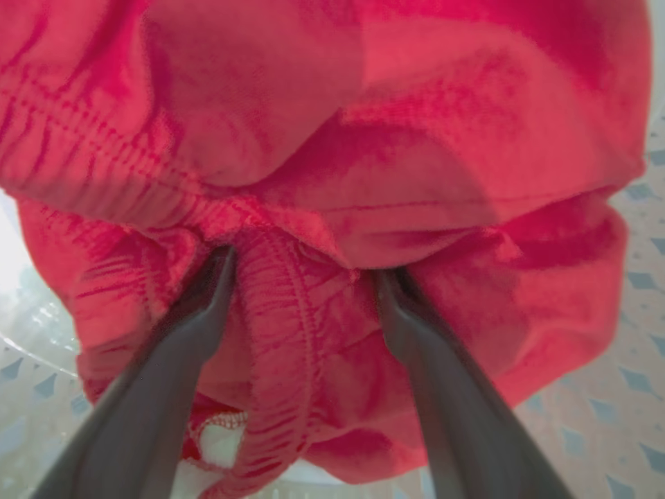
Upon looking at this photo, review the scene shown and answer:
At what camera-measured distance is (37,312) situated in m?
0.102

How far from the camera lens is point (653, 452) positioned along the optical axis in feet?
0.310

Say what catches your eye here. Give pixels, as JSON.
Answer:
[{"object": "red clothing", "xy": [404, 138]}]

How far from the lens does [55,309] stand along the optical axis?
10.6 cm

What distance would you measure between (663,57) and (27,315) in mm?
227

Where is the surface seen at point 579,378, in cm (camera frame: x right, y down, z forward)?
(7.9, 4.1, 11.7)

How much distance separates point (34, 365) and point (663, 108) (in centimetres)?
22.4

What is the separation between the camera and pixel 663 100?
0.118m

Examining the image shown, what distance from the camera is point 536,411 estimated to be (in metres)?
0.123

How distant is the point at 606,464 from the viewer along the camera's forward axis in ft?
0.332

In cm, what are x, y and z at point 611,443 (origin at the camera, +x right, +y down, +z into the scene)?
(7.9, 5.5, 10.3)

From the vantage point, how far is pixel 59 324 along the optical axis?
107mm

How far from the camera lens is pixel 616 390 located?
0.353 ft
